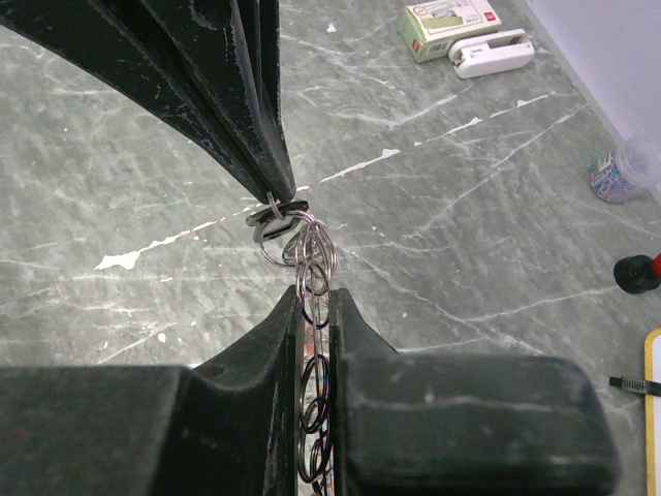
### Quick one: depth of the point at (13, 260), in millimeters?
360 mm

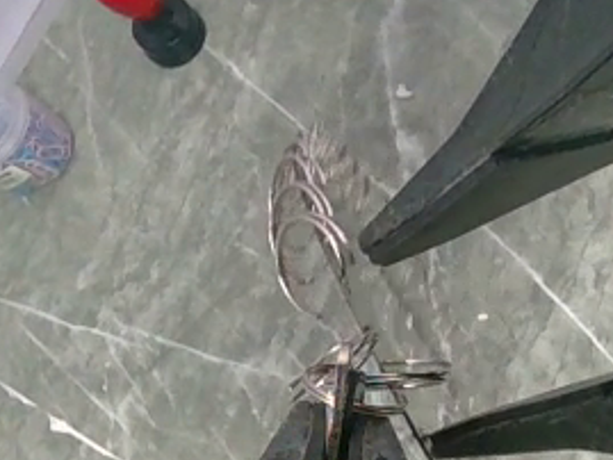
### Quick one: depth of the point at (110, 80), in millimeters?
591 mm

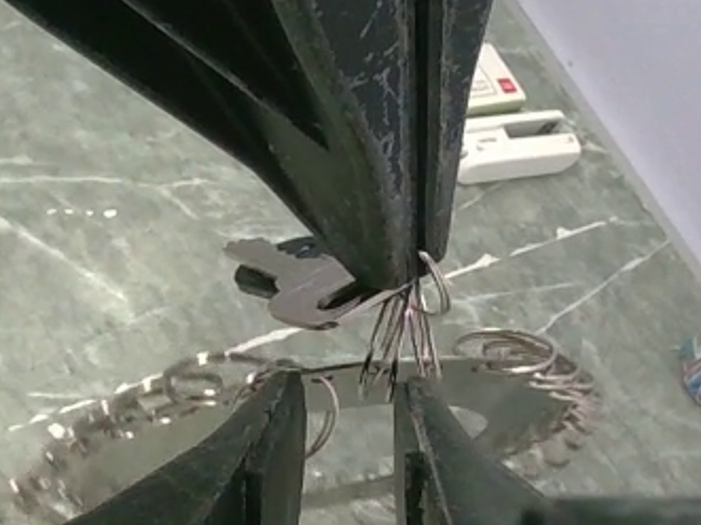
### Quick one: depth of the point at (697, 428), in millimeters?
533 mm

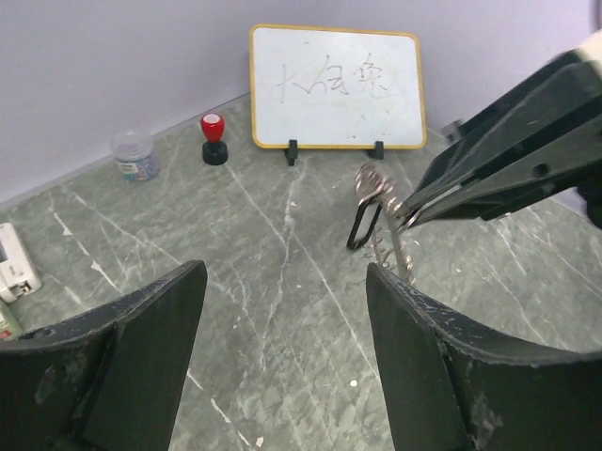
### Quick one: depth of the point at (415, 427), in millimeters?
90 mm

